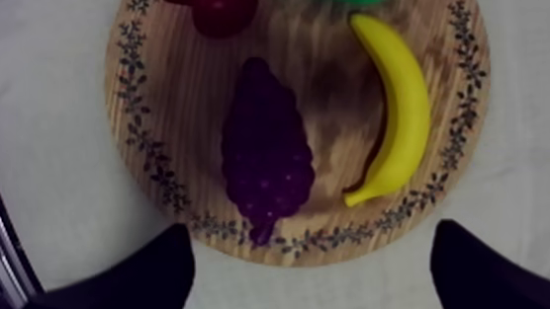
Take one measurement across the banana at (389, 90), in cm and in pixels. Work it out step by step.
True span: about 12.2 cm
Edge pixels: (386, 194), (391, 29)
Span in pixels = sqrt((391 - 386)^2 + (194 - 29)^2) = 165 px
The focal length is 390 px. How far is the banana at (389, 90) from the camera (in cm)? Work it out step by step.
Depth = focal length * true span / span in pixels = 390 * 12.2 / 165 = 28.8 cm
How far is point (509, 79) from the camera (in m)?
0.31
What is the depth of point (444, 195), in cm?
31.8
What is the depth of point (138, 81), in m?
0.25
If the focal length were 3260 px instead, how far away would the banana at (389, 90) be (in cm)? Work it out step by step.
Depth = focal length * true span / span in pixels = 3260 * 12.2 / 165 = 241.0 cm
